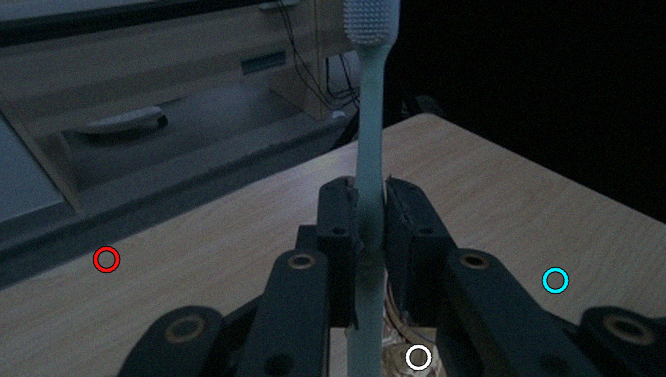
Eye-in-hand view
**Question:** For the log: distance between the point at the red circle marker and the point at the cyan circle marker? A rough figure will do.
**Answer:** 48 cm

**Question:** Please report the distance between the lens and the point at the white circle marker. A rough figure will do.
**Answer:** 22 cm

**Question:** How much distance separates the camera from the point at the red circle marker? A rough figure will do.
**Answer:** 38 cm

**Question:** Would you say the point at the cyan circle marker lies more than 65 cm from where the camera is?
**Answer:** no

